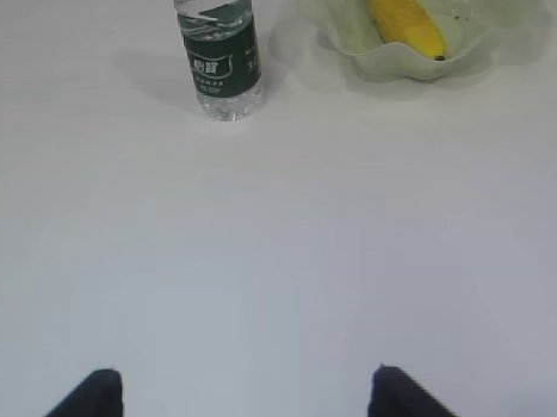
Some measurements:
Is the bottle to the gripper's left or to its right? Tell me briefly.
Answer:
For the bottle, it's left.
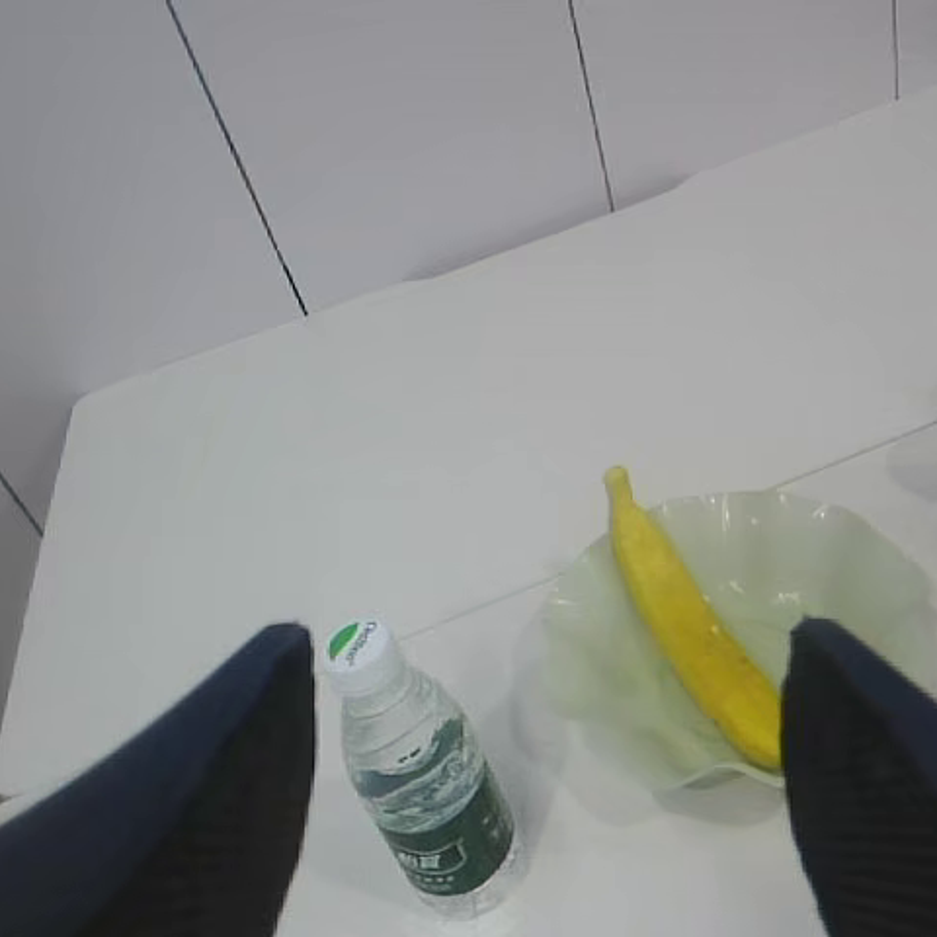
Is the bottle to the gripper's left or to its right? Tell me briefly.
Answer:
For the bottle, it's left.
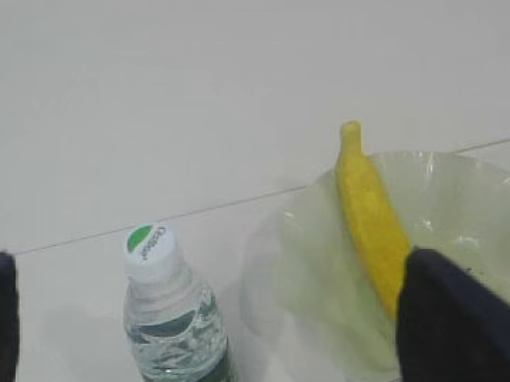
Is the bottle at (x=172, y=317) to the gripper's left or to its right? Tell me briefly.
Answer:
For the bottle at (x=172, y=317), it's left.
